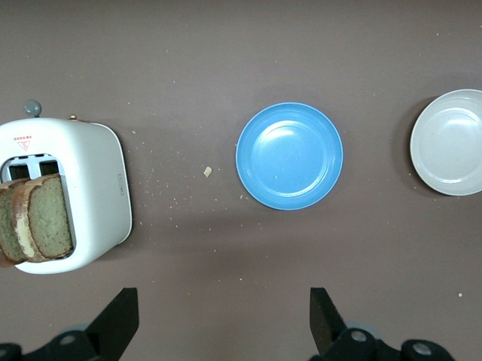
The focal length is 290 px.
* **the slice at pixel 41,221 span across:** 7.0cm
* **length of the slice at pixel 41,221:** 10.4cm
